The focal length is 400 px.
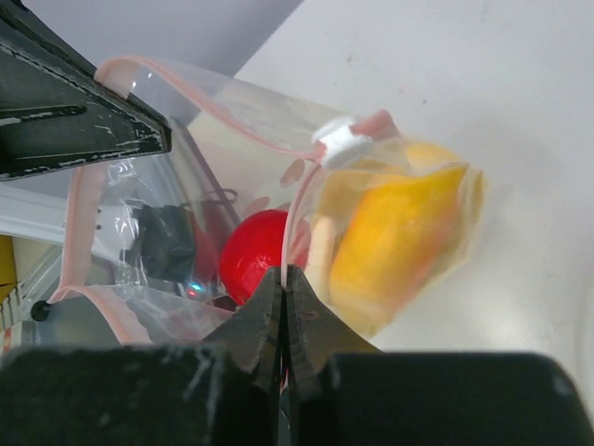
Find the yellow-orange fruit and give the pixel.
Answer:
(391, 237)

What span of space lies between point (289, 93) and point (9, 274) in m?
2.69

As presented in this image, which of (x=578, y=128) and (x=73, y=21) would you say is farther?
(x=73, y=21)

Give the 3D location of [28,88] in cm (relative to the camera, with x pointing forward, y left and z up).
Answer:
(15.0, 10.4, 5.2)

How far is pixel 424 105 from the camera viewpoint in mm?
460

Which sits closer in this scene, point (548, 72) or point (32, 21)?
point (32, 21)

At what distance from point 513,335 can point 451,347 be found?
5.4cm

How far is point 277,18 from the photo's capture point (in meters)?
0.68

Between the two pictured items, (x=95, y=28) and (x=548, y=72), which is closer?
(x=548, y=72)

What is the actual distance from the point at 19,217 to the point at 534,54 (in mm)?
556

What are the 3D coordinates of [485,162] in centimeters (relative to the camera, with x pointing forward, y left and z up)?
(40.6, -18.9, 6.2)

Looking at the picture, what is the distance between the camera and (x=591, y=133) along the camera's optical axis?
1.198 ft

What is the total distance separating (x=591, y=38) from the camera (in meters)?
0.39

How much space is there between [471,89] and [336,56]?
0.646 ft

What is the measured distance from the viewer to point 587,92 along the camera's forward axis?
1.236ft

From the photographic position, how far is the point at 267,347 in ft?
0.25

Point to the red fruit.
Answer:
(258, 253)

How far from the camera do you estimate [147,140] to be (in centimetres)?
17.0

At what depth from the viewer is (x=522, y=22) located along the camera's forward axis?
1.409 ft
